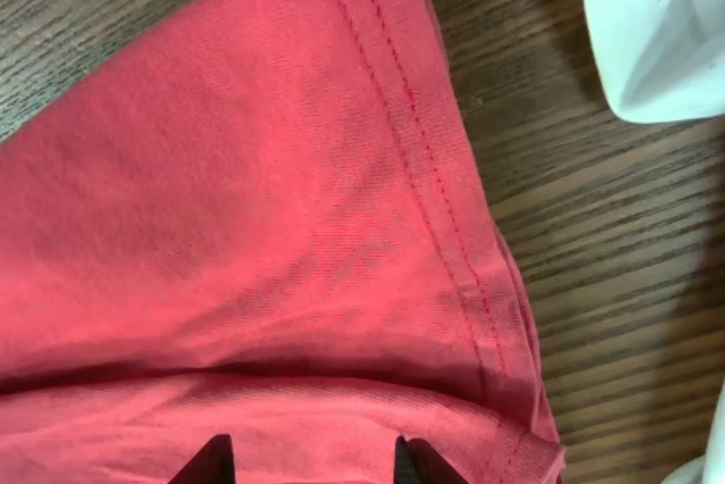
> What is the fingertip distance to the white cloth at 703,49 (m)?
Around 0.113 metres to the white cloth at 703,49.
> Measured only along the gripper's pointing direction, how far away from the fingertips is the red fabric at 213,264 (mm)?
Still 66 millimetres.
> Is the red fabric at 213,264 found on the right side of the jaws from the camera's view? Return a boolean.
false
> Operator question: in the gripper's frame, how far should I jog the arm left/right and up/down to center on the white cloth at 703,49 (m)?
Move the gripper 0.078 metres right and 0.069 metres up.
